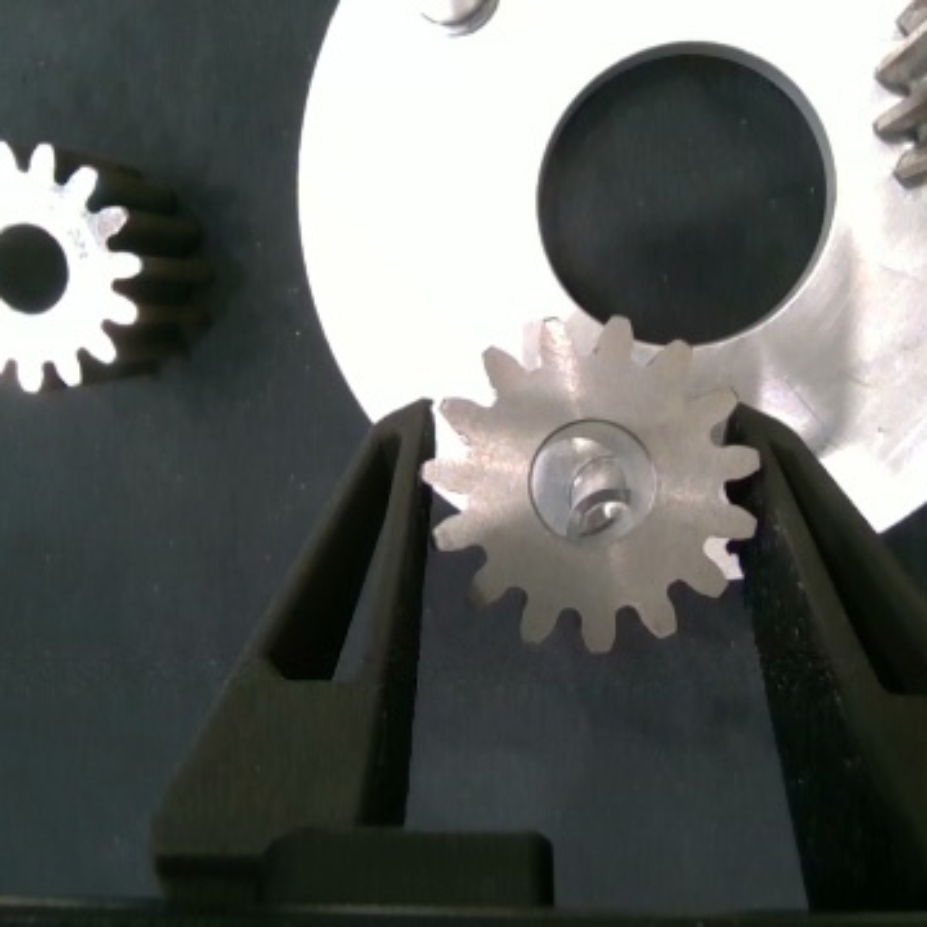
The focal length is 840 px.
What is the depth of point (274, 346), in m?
0.16
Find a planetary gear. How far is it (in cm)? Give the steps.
Position in the image: (63, 253)
Edge pixels: (43, 146), (81, 382)
Size in the image = sqrt((81 - 43)^2 + (382 - 146)^2) = 239 px
Physical size: about 3.9 cm
Distance from the camera = focal length * physical size / size in the image = 840 * 3.9 / 239 = 13.7 cm
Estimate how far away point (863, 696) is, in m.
0.08
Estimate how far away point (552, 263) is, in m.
0.15
